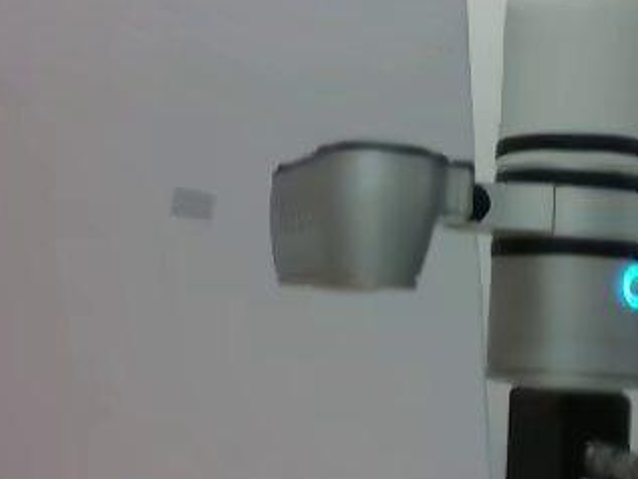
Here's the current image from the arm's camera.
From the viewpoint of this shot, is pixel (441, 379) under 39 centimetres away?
no

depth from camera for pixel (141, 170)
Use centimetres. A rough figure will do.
The depth is 89 centimetres.

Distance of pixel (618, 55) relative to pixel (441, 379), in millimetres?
roughly 429 millimetres

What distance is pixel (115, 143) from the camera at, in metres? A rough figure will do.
Estimated at 0.89 metres.

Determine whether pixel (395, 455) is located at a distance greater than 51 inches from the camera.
no

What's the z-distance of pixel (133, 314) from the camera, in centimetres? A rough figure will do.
About 89 centimetres from the camera.

